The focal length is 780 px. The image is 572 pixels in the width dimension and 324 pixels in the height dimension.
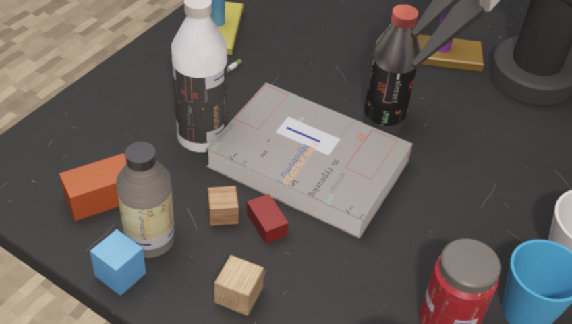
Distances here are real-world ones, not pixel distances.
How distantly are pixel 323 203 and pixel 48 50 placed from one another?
1.561 meters

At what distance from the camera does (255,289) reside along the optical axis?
820mm

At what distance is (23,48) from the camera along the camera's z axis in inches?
87.98

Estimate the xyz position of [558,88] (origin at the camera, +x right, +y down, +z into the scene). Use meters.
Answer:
(0.369, -0.099, 1.060)

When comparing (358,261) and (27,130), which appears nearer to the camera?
(358,261)

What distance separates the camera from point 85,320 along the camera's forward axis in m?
1.644

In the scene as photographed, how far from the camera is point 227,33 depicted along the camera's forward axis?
1.129m

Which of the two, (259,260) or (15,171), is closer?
(259,260)

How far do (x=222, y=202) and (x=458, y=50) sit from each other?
45.3cm

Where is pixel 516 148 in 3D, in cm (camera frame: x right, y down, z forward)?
(30.1, -1.8, 102.2)

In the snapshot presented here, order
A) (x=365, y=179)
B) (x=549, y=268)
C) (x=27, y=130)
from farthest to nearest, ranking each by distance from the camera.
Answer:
(x=27, y=130), (x=365, y=179), (x=549, y=268)

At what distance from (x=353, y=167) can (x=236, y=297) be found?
0.226m

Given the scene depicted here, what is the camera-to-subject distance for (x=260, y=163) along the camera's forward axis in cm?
93.2

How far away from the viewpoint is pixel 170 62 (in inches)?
43.32

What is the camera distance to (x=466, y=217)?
0.936 meters

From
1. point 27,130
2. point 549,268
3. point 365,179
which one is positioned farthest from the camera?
point 27,130

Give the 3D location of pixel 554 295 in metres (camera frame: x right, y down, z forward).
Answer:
(0.288, 0.144, 0.840)

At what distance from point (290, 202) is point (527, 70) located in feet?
1.301

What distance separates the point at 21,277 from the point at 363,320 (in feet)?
3.612

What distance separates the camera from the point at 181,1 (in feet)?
7.990

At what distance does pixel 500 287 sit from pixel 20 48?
68.99 inches

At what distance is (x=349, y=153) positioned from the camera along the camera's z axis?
0.951m
